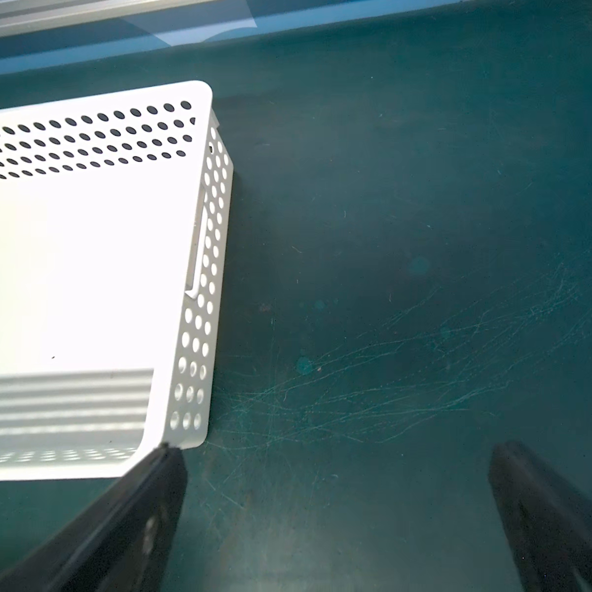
**How far forward, along the gripper's axis, is the white perforated basket seen at 43,220 from the tips of the jaws?**
259 millimeters

**lateral offset of the white perforated basket seen at 43,220 from the gripper fingers?**
291 millimeters left

